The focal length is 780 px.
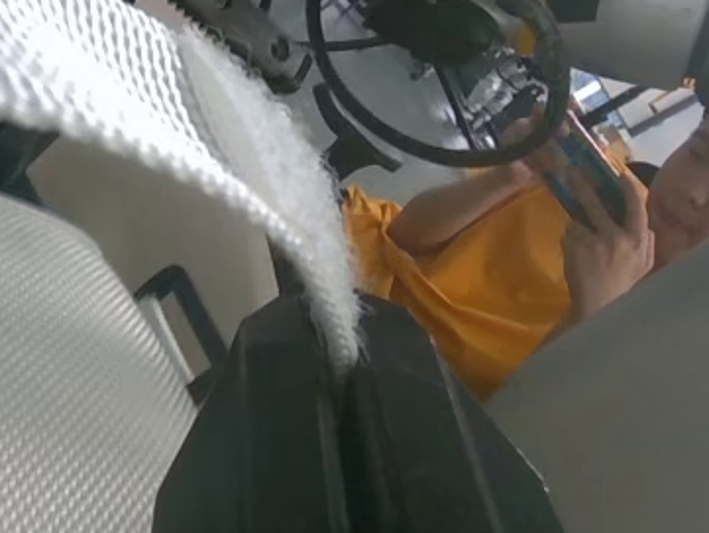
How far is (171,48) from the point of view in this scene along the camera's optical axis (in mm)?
89

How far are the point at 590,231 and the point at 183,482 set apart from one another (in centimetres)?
89.6

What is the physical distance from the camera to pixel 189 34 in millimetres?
92

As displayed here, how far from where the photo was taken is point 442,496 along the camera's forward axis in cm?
6.2

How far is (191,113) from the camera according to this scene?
3.36 inches

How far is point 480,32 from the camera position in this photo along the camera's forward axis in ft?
1.083

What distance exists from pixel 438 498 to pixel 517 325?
910 mm

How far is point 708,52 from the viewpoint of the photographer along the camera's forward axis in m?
0.327

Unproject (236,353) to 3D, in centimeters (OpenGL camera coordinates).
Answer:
(-1.1, -0.8, -7.3)

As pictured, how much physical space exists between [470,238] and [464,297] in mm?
76

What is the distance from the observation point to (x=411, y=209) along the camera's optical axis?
1.017 m

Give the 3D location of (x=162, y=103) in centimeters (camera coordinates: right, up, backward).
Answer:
(-2.1, 1.8, -8.4)

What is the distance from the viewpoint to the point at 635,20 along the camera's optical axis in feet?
1.079

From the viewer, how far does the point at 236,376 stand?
7.0cm

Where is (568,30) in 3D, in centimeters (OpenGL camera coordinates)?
(8.9, 9.9, -34.3)

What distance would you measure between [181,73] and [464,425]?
0.050 metres

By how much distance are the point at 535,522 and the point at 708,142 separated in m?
0.907
